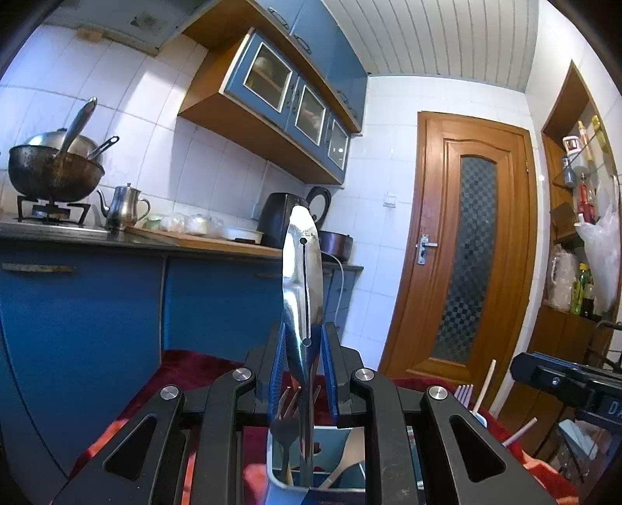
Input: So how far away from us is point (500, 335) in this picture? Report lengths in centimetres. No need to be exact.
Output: 103
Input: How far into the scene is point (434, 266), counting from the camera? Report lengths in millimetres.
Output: 1257
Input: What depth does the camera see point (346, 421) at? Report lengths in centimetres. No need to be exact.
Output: 7
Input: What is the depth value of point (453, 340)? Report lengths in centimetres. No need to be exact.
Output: 119
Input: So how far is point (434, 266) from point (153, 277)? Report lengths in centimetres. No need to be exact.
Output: 135
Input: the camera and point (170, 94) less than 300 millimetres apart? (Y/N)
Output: N.
